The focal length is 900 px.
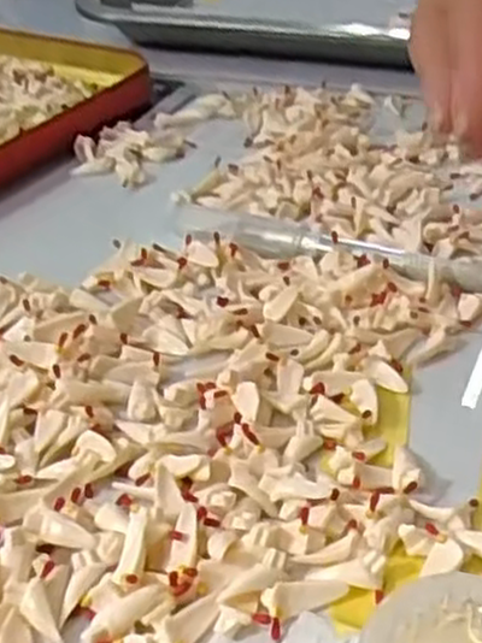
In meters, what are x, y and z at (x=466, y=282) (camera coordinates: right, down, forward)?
(0.064, -0.011, 0.251)

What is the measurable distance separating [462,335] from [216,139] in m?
0.166

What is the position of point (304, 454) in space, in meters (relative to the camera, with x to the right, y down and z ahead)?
(0.015, 0.031, 0.205)

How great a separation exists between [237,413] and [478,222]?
11.6 centimetres

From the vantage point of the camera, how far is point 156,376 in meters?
0.235

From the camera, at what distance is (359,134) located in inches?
13.52

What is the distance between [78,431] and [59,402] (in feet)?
0.037

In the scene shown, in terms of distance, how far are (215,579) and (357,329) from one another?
0.088 m

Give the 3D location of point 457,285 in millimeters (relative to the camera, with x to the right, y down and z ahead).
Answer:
(62, -10, 251)

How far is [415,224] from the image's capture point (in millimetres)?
284

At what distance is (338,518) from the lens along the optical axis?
181 millimetres

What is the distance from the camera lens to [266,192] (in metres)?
0.313

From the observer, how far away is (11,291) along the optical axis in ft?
0.891

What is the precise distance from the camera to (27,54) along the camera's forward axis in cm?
44.6

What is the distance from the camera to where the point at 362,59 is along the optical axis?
0.404 m

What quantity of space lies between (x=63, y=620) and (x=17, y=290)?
0.123m

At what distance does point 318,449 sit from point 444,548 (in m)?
0.047

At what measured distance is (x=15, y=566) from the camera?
182mm
